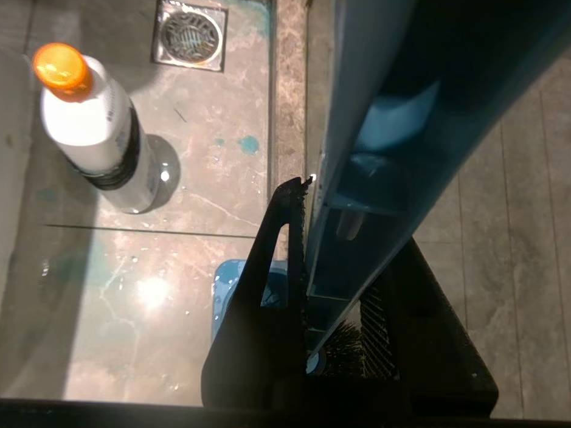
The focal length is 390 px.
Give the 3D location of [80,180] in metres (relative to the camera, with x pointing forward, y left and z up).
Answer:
(0.495, 0.254, 0.041)

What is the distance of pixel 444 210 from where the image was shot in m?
0.594

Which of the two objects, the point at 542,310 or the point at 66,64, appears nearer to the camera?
the point at 66,64

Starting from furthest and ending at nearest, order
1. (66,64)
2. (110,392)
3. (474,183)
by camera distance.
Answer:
(474,183), (110,392), (66,64)

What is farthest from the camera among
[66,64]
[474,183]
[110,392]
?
[474,183]

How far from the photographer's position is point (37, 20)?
0.525 metres

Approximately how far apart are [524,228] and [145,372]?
583mm

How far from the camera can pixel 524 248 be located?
602 millimetres

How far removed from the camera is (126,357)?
45.9 cm

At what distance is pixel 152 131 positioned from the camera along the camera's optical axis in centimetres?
52.4

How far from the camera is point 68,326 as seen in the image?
0.456 meters

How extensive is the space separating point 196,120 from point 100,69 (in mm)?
241

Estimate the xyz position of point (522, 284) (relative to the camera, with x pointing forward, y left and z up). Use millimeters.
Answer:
(585, -360, -106)

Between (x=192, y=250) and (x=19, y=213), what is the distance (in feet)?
0.678

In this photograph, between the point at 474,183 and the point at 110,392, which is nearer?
the point at 110,392

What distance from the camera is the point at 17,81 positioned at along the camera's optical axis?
1.567 feet

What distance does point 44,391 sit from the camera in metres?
0.437

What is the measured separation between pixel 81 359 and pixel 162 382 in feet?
0.310

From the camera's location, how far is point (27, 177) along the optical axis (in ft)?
1.590

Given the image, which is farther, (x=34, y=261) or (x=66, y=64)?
(x=34, y=261)

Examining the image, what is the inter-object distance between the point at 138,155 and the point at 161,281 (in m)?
0.177

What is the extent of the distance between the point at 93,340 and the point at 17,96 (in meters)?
0.303

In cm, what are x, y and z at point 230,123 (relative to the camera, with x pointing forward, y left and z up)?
(54.9, 7.4, 12.6)
